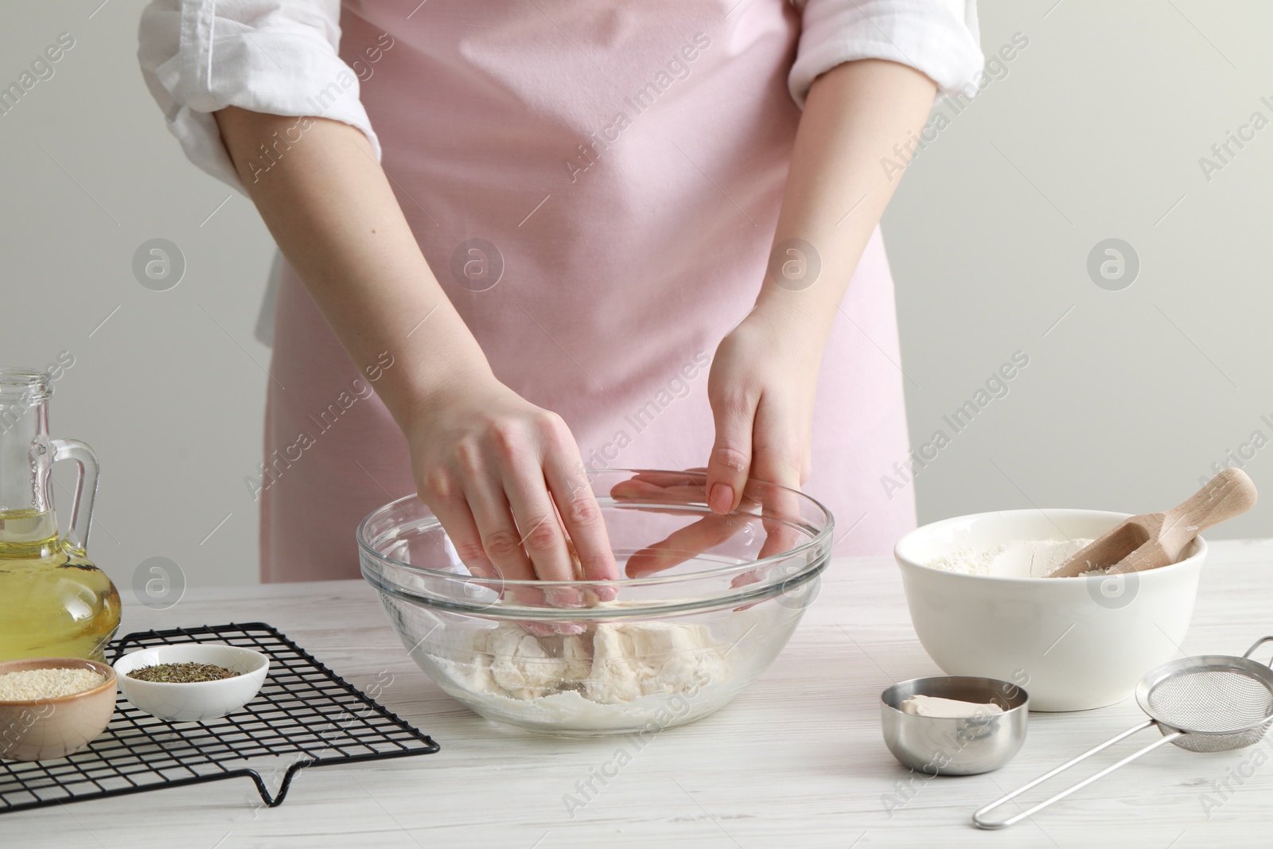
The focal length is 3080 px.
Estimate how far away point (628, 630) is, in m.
1.502
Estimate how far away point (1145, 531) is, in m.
1.550
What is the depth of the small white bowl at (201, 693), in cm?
149.9
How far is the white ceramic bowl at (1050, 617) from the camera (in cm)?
151.6
